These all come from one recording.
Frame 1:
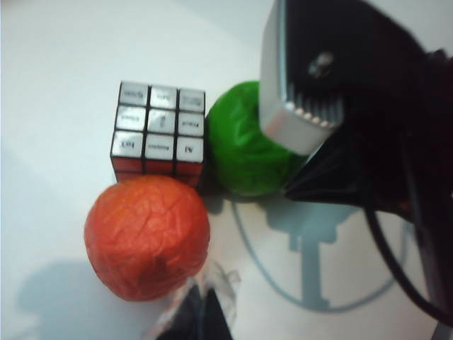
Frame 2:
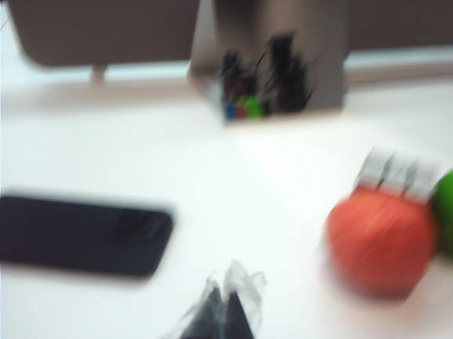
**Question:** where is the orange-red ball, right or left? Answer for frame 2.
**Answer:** right

